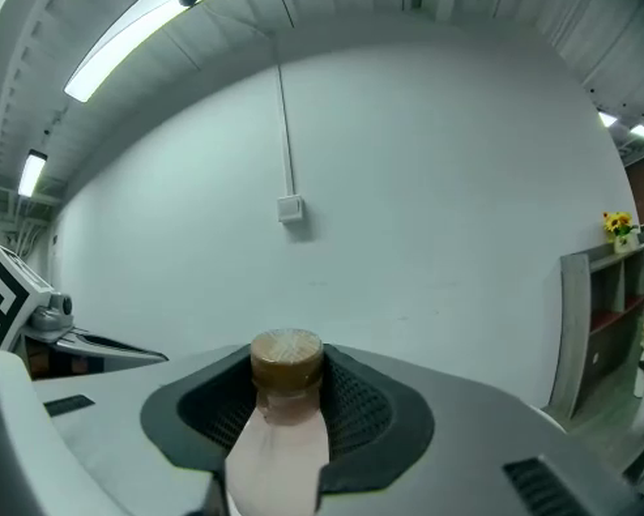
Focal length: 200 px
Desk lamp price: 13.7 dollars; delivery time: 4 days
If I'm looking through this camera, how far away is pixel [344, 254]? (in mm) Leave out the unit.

673

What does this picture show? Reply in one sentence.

It shows a wide-angle view of a gripper with dark jaws around a brown-capped bottle, in a room with a big white wall.

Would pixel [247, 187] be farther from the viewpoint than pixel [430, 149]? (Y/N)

Y.

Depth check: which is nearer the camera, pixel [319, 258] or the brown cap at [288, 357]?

brown cap at [288, 357]

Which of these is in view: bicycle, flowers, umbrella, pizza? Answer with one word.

Flowers

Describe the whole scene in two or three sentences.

A bottle with a brown cap is held between the dark, textured jaws of a gripper, above a pale grey surface. Behind it is a large plain white wall with a small white box mounted on it and a conduit running up to the ceiling. Bright lights hang overhead, and a shelf with yellow flowers on top stands to the right.

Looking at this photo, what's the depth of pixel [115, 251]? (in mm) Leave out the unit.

933

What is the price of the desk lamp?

13.7 dollars

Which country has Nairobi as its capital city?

Kenya

